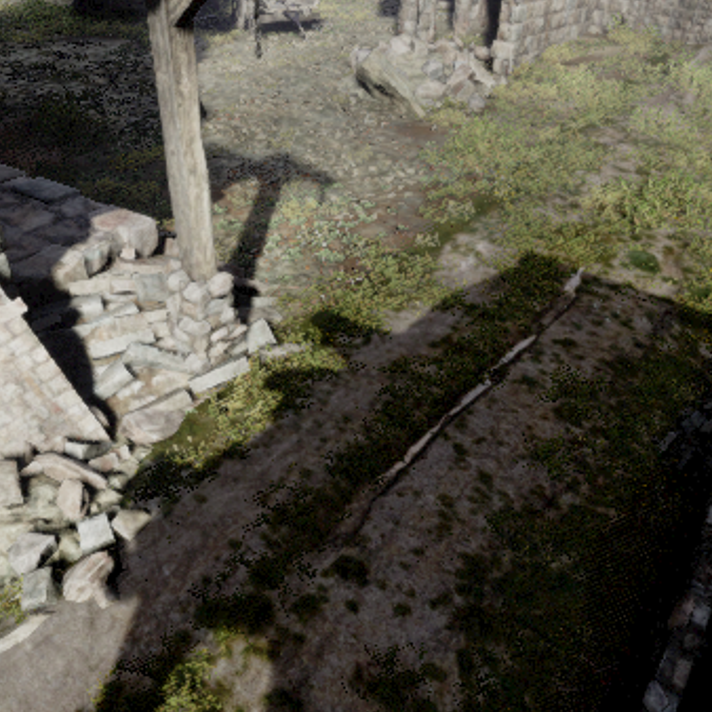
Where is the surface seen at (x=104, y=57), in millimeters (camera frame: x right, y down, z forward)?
(-6774, -8226, 19290)

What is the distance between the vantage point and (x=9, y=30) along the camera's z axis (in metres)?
22.7

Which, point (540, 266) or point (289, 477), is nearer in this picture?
point (289, 477)

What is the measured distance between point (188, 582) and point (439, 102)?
12.4 m

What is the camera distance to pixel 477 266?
32.5 ft

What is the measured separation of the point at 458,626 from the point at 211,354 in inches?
168

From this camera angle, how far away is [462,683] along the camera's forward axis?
532 cm

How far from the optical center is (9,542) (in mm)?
6466

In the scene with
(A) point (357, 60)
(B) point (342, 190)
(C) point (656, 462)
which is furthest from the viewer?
(A) point (357, 60)

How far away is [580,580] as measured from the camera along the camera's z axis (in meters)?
6.02

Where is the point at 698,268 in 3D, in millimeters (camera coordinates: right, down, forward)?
(5212, -1328, 9614)

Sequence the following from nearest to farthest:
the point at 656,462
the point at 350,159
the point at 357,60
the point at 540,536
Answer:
the point at 540,536, the point at 656,462, the point at 350,159, the point at 357,60

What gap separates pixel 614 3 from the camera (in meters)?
18.5

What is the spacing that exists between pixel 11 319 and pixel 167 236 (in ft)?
13.6

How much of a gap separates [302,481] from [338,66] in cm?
1406

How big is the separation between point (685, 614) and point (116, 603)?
462cm

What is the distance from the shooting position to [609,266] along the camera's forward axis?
32.2ft

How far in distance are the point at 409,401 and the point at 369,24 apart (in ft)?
58.6

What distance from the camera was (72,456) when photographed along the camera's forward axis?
716 centimetres

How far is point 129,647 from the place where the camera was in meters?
5.77

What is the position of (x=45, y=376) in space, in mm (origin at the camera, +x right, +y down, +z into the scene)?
(-3075, 188, 7270)

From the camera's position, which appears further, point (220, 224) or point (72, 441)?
point (220, 224)
